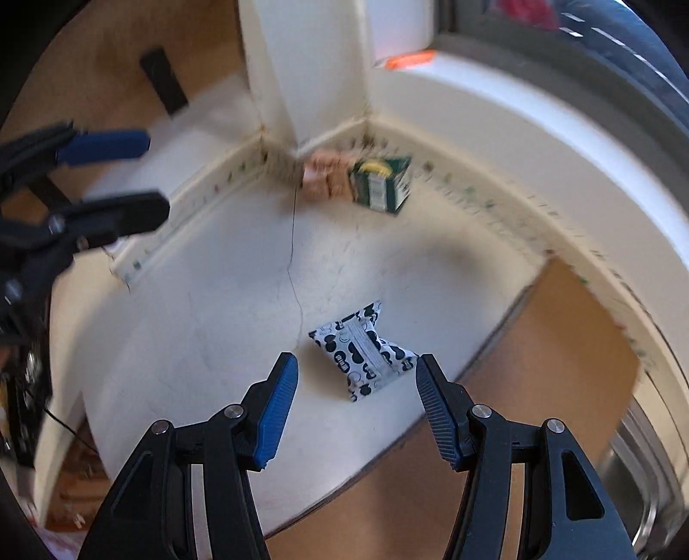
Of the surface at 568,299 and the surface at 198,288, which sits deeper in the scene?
The surface at 198,288
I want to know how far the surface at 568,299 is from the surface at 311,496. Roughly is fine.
Roughly 30 cm
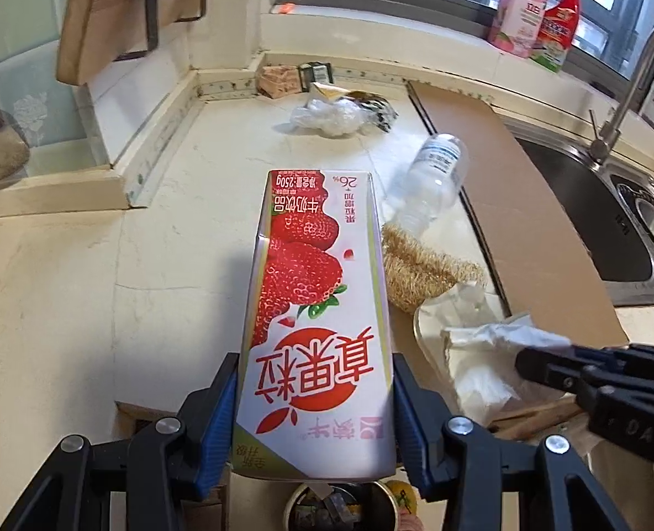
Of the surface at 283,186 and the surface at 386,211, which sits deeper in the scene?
The surface at 386,211
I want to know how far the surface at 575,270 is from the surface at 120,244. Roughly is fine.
Roughly 46 cm
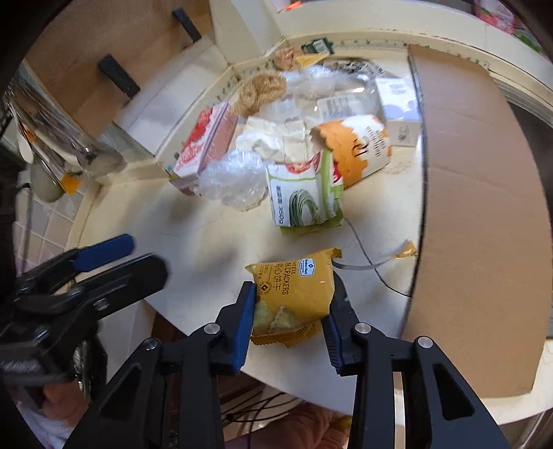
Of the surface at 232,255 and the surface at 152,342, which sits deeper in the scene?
The surface at 232,255
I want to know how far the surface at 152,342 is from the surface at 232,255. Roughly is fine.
Roughly 13 cm
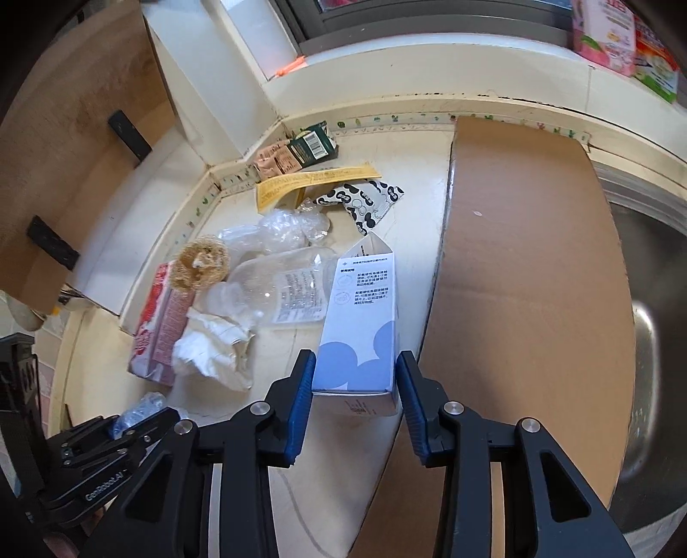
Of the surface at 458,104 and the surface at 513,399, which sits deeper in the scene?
The surface at 458,104
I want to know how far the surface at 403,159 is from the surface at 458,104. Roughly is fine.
Roughly 11 cm
